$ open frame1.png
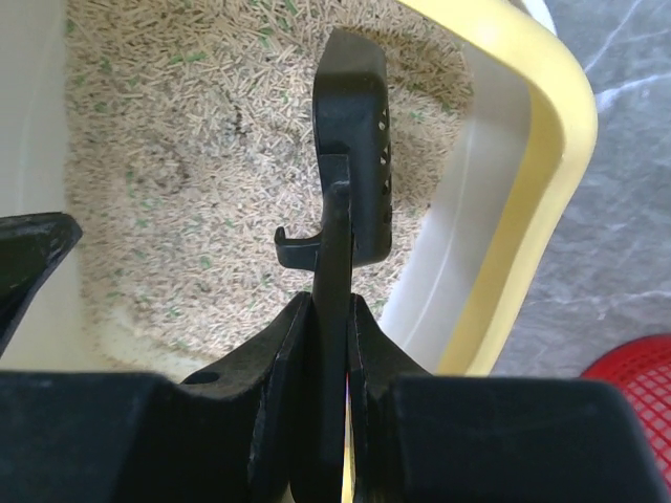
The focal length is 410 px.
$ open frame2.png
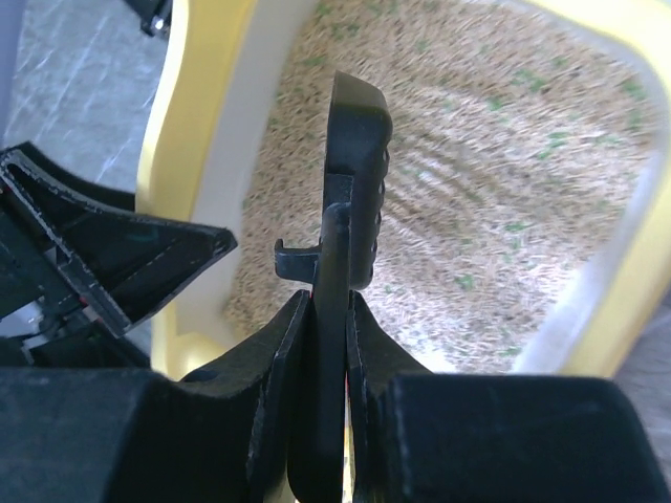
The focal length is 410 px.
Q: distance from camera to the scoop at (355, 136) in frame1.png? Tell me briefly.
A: Estimated at 6.2 inches.
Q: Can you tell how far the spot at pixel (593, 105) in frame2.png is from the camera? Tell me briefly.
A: About 9.7 inches from the camera.
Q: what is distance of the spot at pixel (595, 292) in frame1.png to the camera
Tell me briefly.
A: 13.8 inches.
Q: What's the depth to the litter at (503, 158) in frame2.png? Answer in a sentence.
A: Its depth is about 10.8 inches.
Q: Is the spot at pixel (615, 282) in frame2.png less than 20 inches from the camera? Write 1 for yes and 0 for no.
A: 1
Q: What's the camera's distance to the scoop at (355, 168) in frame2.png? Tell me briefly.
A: Depth: 6.5 inches.
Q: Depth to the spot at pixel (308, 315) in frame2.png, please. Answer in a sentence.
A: That's 4.9 inches.
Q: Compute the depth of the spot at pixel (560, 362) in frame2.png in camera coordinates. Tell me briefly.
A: About 11.1 inches.
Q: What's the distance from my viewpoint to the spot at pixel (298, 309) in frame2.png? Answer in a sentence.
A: It's 4.9 inches away.
